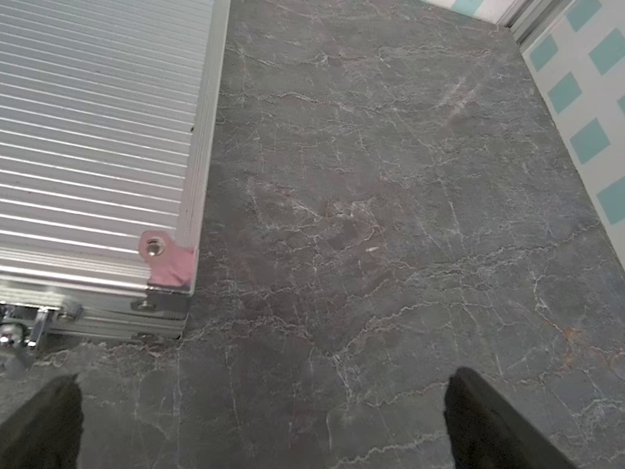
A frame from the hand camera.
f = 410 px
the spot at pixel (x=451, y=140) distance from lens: 0.324m.
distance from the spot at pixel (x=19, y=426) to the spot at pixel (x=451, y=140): 0.313m.
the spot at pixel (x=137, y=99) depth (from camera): 0.158m.
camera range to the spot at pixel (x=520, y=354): 0.256m.
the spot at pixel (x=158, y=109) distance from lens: 0.160m.
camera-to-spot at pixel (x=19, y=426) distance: 0.075m.
